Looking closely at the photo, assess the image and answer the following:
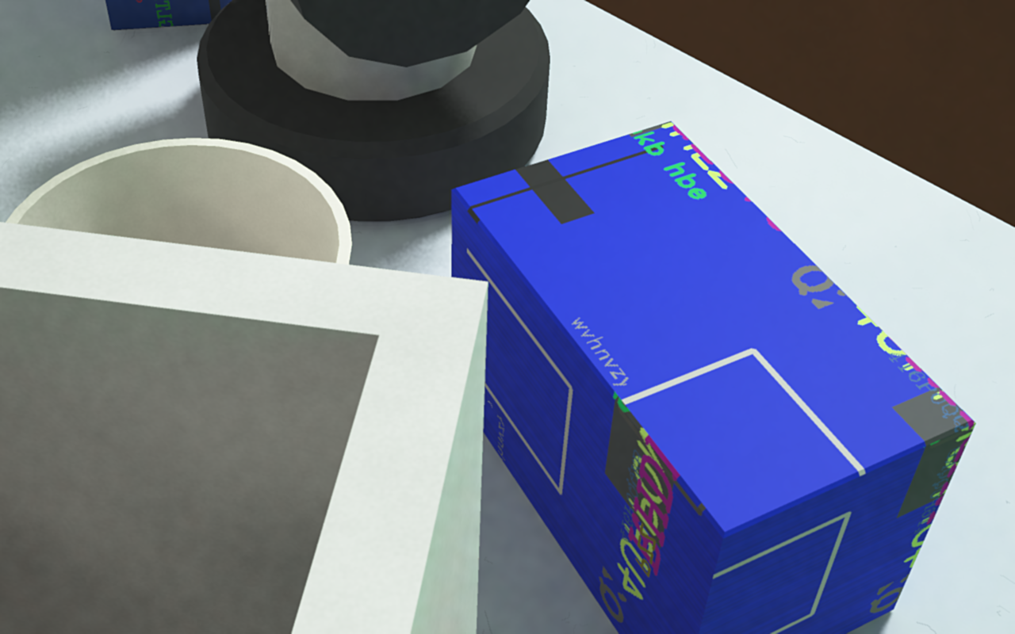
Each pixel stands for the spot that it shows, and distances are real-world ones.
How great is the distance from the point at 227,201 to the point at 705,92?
231 millimetres

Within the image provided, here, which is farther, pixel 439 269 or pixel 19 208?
pixel 439 269

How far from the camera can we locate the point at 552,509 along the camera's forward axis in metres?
0.363

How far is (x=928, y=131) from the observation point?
2.480ft

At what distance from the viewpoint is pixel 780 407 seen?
301 mm

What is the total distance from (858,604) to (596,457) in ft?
0.266

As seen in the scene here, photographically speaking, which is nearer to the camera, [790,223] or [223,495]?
[223,495]

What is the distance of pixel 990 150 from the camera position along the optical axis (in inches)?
28.87

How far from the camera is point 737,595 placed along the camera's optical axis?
0.299 metres

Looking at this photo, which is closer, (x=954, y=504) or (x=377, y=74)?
(x=954, y=504)

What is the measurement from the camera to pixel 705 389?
0.304 metres

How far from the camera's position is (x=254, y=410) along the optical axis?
0.203 metres

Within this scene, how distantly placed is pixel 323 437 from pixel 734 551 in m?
0.114

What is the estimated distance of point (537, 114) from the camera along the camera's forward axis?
1.552ft

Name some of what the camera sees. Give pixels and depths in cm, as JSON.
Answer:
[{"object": "box", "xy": [697, 397], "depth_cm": 30.2}]

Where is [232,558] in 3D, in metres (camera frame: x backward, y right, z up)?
(-0.233, -0.049, -0.043)

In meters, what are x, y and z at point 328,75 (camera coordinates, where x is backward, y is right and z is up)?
(-0.449, -0.061, 0.082)

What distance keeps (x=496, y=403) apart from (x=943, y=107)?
0.464 metres
